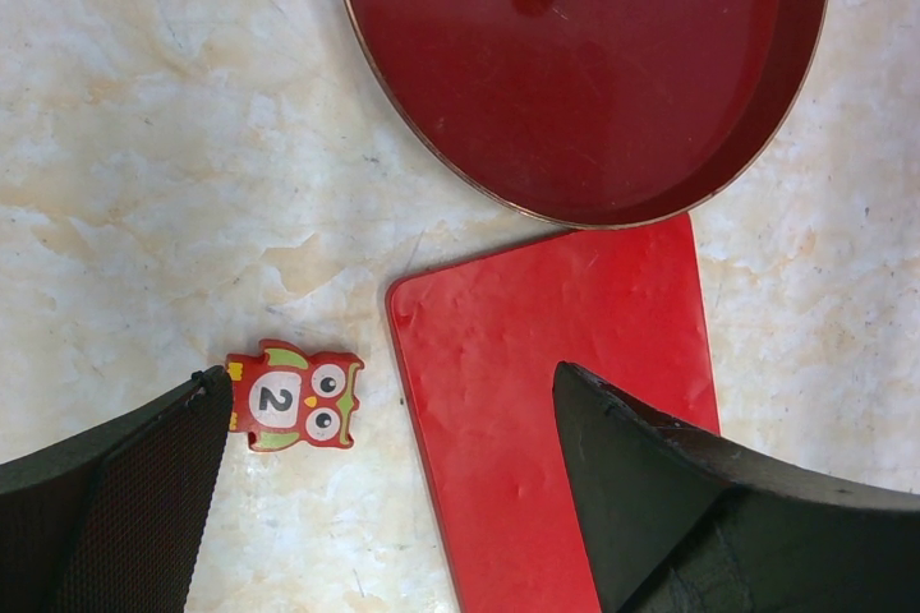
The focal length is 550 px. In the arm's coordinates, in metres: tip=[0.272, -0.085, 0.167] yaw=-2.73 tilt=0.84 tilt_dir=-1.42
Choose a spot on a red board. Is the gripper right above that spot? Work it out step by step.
Red board: pixel (584, 299)
Spot straight below the gripper: (313, 324)
Gap right in the image: about 0.161 m
Gap up in the image: about 0.012 m
Image right, in the arm's axes = (cos(yaw), sin(yaw)) = (cos(-2.73), sin(-2.73)) = (-0.916, -0.400)
Image up, in the arm's axes = (-sin(yaw), cos(yaw)) = (0.400, -0.916)
Move = gap right * image right + gap up * image up = 0.161 * (-0.916, -0.400) + 0.012 * (0.400, -0.916) = (-0.143, -0.075) m
Goal = tip + move = (0.272, -0.085) + (-0.143, -0.075) = (0.129, -0.160) m
Distance to move = sqrt((-0.143)^2 + (-0.075)^2) = 0.161 m
Lined up (within 0.02 m)? 0.161 >= 0.02, so no
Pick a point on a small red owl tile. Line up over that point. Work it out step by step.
Small red owl tile: pixel (294, 399)
Spot straight below the gripper: (313, 324)
Gap right in the image: about -0.012 m
Gap up in the image: about -0.036 m
Image right, in the arm's axes = (cos(yaw), sin(yaw)) = (cos(-2.73), sin(-2.73)) = (-0.916, -0.400)
Image up, in the arm's axes = (-sin(yaw), cos(yaw)) = (0.400, -0.916)
Move = gap right * image right + gap up * image up = -0.012 * (-0.916, -0.400) + (-0.036) * (0.400, -0.916) = (-0.003, 0.038) m
Goal = tip + move = (0.272, -0.085) + (-0.003, 0.038) = (0.269, -0.047) m
Distance to move = sqrt((-0.003)^2 + 0.038^2) = 0.038 m
Lined up before the move (within 0.02 m)? 0.038 >= 0.02, so no
